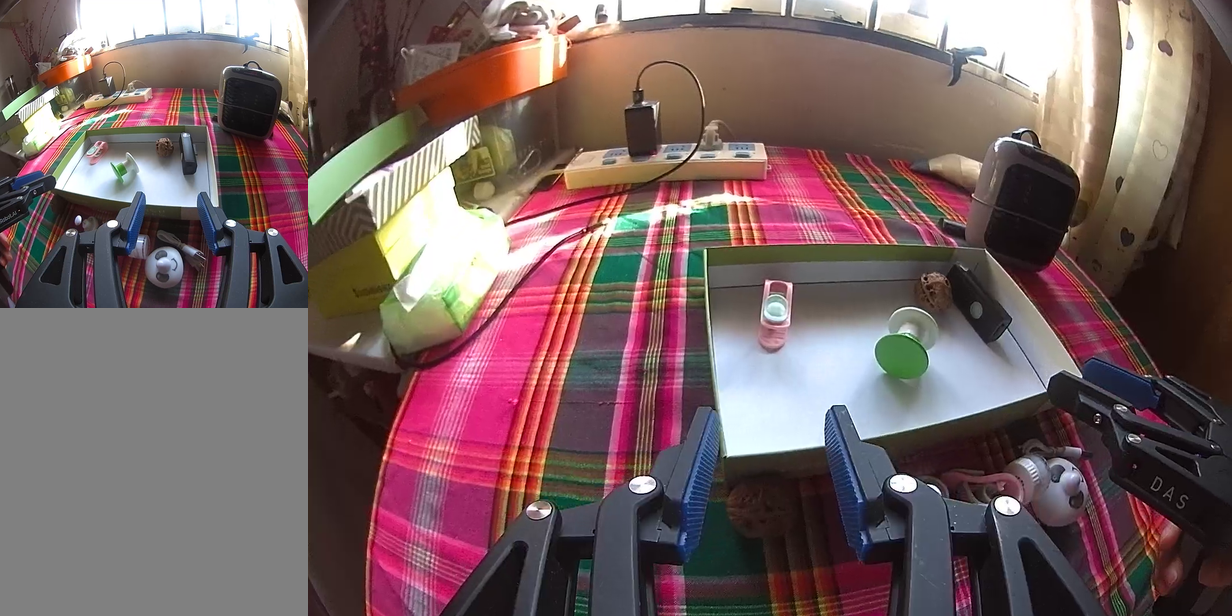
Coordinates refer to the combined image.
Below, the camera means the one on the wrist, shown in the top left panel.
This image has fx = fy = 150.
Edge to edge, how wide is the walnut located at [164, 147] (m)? 0.028m
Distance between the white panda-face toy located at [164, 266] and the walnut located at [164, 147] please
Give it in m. 0.162m
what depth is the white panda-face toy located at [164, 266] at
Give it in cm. 10.5cm
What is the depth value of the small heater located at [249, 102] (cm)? 20.7cm
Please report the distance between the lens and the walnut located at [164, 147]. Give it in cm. 22.0cm
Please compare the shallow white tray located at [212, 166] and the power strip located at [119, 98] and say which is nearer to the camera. the shallow white tray
